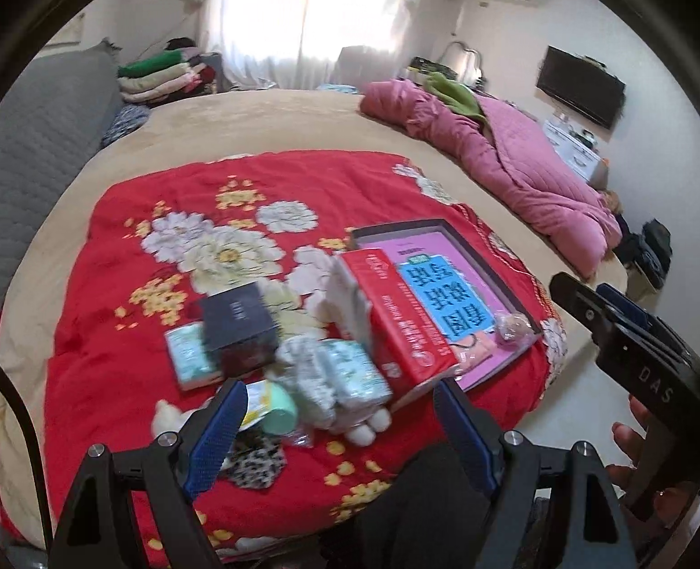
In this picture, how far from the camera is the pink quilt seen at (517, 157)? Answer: 773mm.
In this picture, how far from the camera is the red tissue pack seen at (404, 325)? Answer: 279mm.
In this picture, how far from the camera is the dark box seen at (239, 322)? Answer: 275mm.
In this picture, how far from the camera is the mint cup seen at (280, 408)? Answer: 240mm.
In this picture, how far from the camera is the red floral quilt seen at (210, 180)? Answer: 534mm.
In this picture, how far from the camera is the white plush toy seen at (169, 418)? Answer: 211mm.
